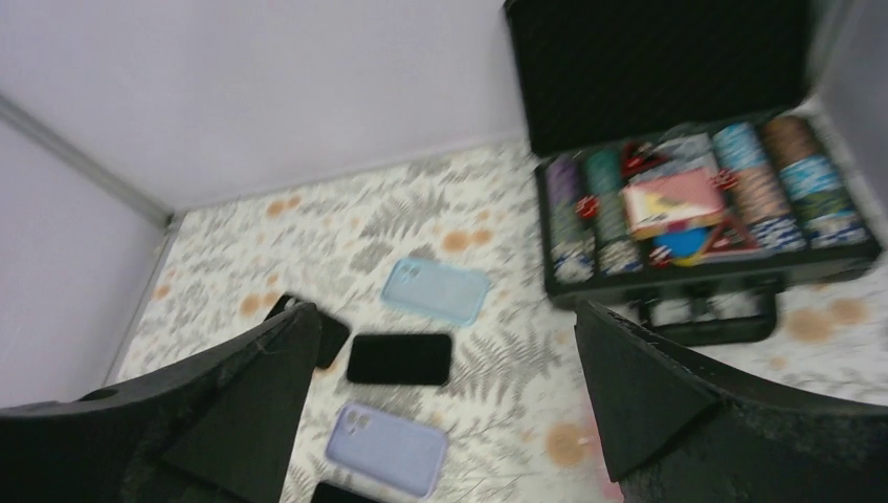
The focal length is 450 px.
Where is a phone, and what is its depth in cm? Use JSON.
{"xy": [396, 358], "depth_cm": 59.6}
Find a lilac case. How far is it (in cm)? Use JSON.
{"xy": [390, 447], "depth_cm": 54.1}
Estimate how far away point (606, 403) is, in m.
0.121
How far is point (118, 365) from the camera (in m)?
0.775
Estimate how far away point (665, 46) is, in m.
0.538
